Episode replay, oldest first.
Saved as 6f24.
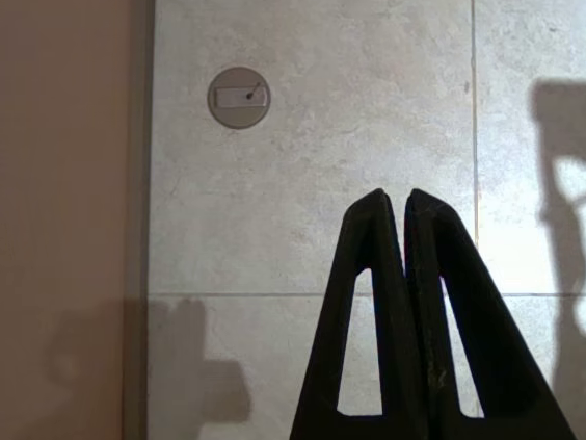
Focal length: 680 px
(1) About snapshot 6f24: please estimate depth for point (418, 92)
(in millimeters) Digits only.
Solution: 641
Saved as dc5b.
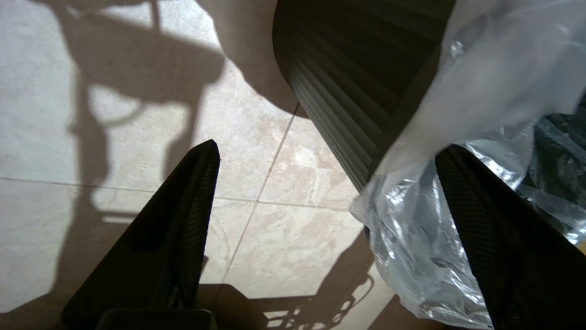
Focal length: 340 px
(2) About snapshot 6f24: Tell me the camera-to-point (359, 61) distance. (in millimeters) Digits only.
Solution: 647
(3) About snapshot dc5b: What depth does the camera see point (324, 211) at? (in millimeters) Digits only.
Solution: 592
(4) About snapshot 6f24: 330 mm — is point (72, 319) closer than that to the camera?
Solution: no
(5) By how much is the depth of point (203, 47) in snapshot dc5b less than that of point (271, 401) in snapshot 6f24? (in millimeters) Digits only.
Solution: 240
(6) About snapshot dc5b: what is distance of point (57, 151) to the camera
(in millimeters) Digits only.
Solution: 376
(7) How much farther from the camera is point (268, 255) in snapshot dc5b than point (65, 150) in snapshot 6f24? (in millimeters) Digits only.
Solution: 133
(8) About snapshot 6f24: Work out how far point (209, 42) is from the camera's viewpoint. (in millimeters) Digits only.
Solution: 653
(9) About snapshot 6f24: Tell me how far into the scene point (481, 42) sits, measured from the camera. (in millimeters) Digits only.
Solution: 645
